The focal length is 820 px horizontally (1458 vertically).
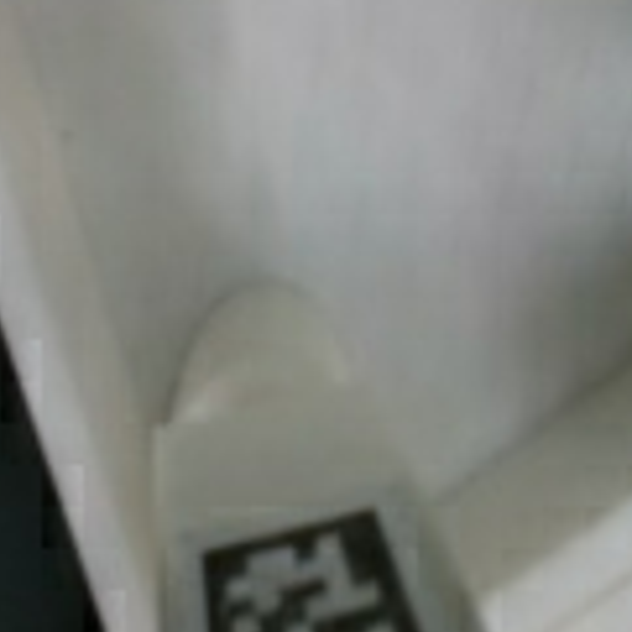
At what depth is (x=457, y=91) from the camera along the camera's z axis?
139 mm

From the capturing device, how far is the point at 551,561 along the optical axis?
12.4cm

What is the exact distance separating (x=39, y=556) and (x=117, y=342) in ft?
0.092

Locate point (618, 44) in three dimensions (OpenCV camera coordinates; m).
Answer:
(0.050, -0.025, 0.139)

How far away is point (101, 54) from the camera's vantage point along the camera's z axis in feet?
0.443

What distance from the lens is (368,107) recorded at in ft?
0.454

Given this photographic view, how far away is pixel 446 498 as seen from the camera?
0.487 ft

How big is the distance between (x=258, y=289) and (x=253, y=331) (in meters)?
0.011

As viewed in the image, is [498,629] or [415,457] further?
[415,457]

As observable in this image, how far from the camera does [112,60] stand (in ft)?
0.444

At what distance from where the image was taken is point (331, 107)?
138 millimetres

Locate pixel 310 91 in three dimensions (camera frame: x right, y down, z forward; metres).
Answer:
(-0.001, -0.021, 0.138)

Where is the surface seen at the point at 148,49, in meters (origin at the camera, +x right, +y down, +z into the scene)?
(-0.027, -0.024, 0.135)

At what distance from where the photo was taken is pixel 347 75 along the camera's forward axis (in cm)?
13.8

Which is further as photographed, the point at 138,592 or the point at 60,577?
the point at 60,577

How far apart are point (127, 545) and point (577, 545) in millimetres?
67

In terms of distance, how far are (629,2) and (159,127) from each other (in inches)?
3.06

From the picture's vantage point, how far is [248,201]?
140 mm

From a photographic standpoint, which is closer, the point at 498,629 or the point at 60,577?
the point at 498,629
